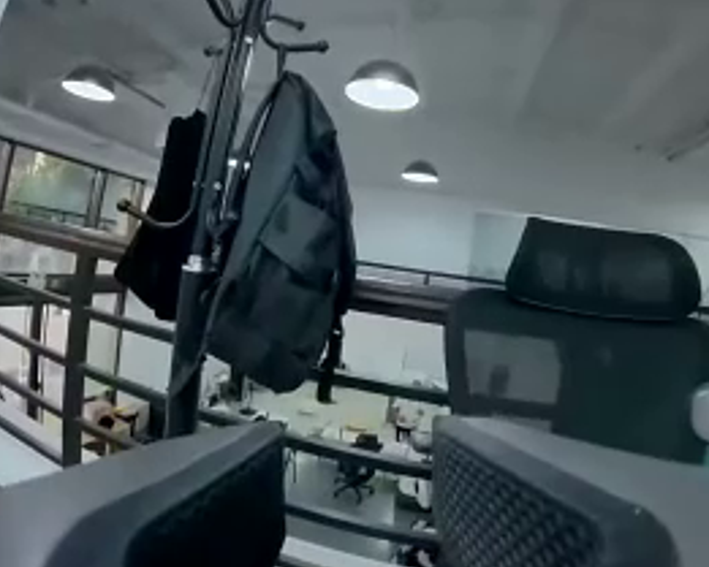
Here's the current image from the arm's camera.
Question: Which has the lower depth value, the spot at column 579, row 427 or the spot at column 525, row 560?
Answer: spot at column 525, row 560

Question: The spot at column 234, row 286 — depth? I need it in cm. Number only.
Answer: 46.5

Question: how far away is the spot at column 612, row 297 from the camera in this shot
I need it in cm. Number only.
Answer: 63.9

Question: Find the distance between the spot at column 547, row 278 and the camera. I need it in cm. Number only.
Answer: 64.3

Question: Checking: how far is the spot at column 579, row 427 from the spot at column 525, row 560? I need it in cm. Number only.
Answer: 65.9

Question: Depth estimate for the spot at column 180, row 172, please. I need it in cm. Number only.
Answer: 60.2

Question: Give me the depth of the spot at column 313, row 329. I need it in cm. Number only.
Answer: 49.5

Question: what is distance between the spot at column 234, row 286 and the spot at column 180, row 172
I need it in cm. Number only.
Answer: 26.1

